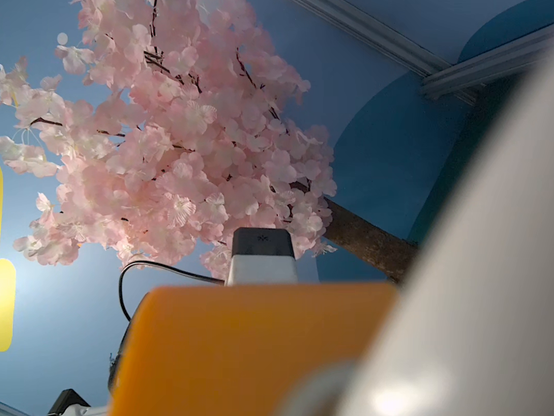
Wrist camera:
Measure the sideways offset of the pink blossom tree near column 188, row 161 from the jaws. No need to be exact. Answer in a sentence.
Taken left-right from the claw, the pink blossom tree near column 188, row 161 is located 8 cm to the left.
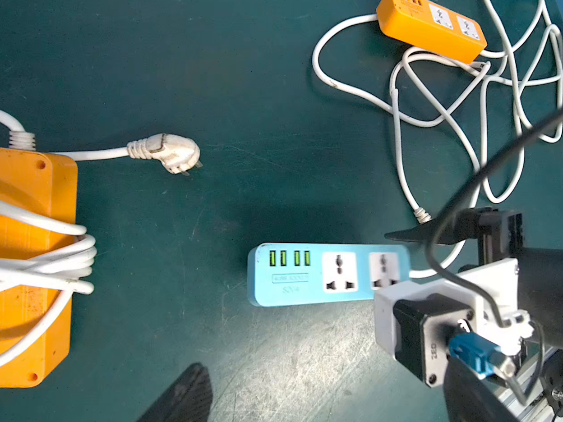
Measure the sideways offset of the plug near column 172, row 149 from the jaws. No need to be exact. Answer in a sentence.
Taken left-right from the claw, the plug near column 172, row 149 is located 13 cm to the left.
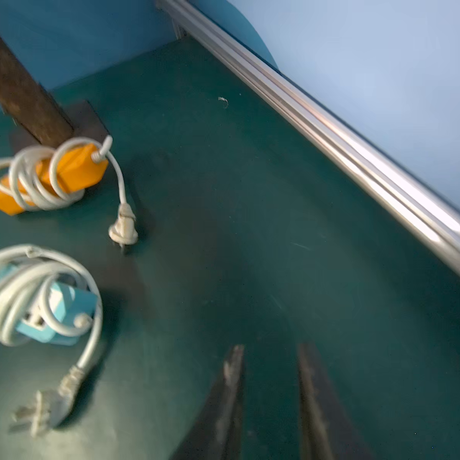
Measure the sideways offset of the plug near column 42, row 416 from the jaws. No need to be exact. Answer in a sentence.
Taken left-right from the claw, the plug near column 42, row 416 is located 21 cm to the left.
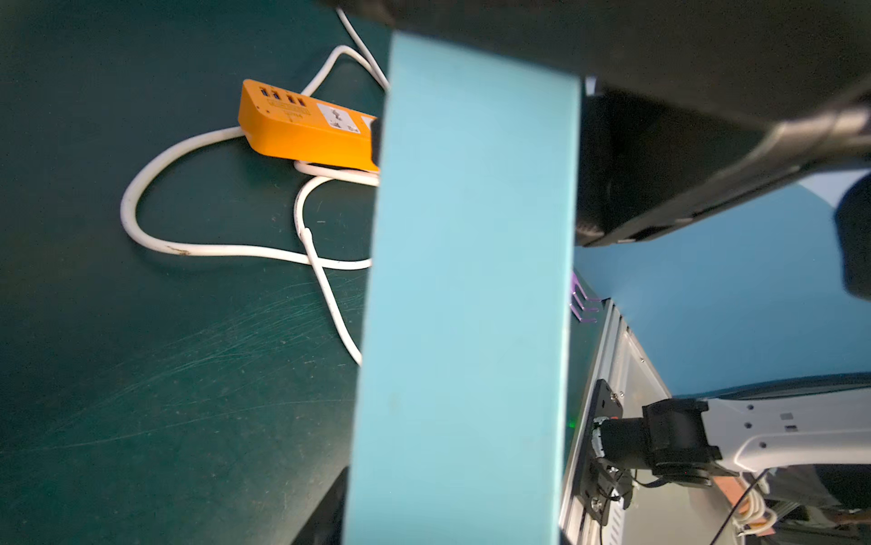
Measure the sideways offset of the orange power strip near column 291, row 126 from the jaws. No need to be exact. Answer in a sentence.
Taken left-right from the claw, the orange power strip near column 291, row 126 is located 11 cm to the left.
